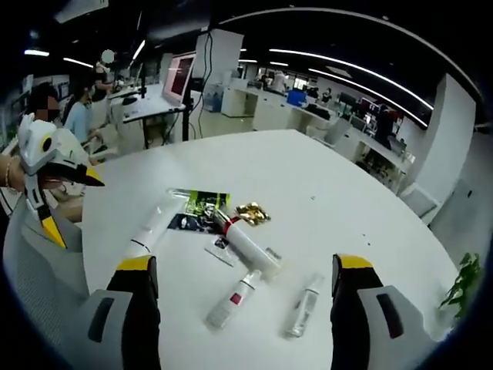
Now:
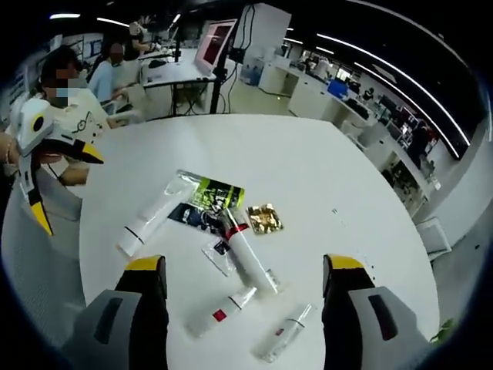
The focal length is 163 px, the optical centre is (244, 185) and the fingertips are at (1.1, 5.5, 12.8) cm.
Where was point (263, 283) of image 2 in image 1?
[266, 262]
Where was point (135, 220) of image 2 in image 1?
[140, 231]
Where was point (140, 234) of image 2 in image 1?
[146, 243]
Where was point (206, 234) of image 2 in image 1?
[204, 235]
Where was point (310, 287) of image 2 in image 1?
[312, 259]
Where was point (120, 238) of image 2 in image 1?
[126, 250]
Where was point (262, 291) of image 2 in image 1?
[266, 271]
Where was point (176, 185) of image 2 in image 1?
[168, 201]
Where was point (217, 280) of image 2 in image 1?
[224, 271]
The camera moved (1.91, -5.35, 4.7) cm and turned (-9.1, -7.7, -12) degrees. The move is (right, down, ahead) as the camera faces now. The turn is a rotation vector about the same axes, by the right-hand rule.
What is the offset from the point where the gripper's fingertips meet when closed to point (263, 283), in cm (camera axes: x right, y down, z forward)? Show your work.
Match in image 1: (266, 262)
Lens distortion: too large to triangulate
Depth by eye ≈ 21.0 cm
Right of the camera ≈ 2.9 cm
Down from the camera ≈ 14.6 cm
From the fingertips = (right, down, depth) - fingertips = (2.9, 14.6, 21.0) - (1.1, 5.5, 12.8) = (1.8, 9.1, 8.2) cm
Between the fingers? no
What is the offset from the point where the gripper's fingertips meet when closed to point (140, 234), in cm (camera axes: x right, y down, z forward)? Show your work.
Match in image 1: (146, 243)
Lens distortion: too large to triangulate
Depth by eye ≈ 21.6 cm
Right of the camera ≈ -16.7 cm
Down from the camera ≈ 8.0 cm
From the fingertips = (right, down, depth) - fingertips = (-16.7, 8.0, 21.6) - (1.1, 5.5, 12.8) = (-17.8, 2.5, 8.8) cm
Between the fingers? no
